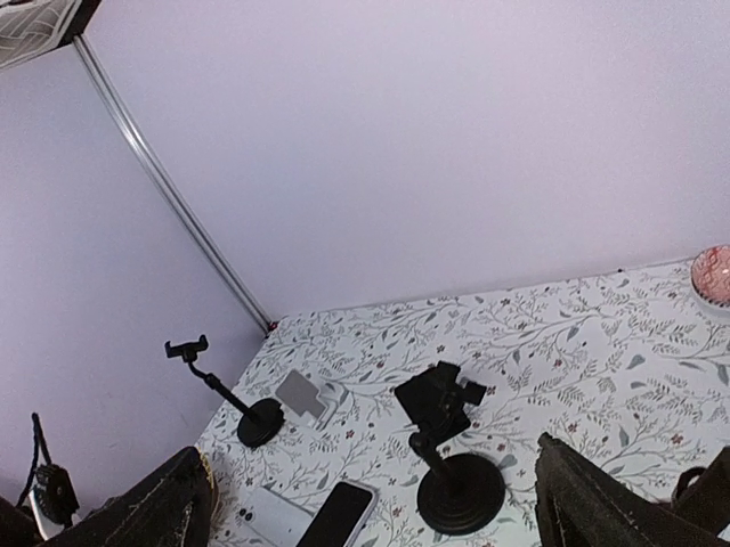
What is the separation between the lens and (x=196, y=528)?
0.081 metres

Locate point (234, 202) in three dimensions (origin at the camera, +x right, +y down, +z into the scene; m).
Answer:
(-0.299, -0.156, 0.838)

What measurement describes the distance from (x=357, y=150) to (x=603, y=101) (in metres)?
0.413

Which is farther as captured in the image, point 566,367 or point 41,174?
point 41,174

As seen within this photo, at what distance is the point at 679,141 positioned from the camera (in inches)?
16.80

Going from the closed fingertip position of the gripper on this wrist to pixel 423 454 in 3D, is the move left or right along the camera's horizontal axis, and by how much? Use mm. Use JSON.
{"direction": "right", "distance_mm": 55}

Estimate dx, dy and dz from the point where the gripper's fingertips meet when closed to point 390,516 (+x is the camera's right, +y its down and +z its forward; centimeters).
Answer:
(3.0, 26.9, 34.6)

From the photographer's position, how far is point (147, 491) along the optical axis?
6.7cm

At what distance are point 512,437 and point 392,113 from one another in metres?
0.512

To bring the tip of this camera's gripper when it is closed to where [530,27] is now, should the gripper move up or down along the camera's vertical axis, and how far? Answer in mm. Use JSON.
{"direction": "up", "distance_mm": 387}

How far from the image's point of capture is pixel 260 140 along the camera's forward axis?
71.0 cm

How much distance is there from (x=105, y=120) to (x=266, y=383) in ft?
2.426

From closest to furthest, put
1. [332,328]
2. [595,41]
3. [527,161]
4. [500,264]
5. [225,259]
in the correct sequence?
[595,41] → [527,161] → [500,264] → [332,328] → [225,259]

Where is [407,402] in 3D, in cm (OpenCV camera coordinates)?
(5.5, 17.4, 49.4)

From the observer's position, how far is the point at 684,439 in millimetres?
314

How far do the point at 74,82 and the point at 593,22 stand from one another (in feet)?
3.431

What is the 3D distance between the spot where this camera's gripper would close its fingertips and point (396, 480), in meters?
0.457

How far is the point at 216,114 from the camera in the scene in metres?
0.706

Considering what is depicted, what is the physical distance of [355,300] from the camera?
89.1cm

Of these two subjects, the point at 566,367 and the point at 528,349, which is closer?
the point at 566,367

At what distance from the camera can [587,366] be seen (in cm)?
47.5

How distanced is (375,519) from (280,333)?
23.72 inches

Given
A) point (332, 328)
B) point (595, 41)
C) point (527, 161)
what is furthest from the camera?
point (332, 328)

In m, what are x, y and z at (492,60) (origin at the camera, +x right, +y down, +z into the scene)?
(0.180, -0.301, 0.482)

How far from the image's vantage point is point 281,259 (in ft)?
2.944

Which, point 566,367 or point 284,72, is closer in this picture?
point 566,367

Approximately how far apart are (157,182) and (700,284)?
1.098 meters
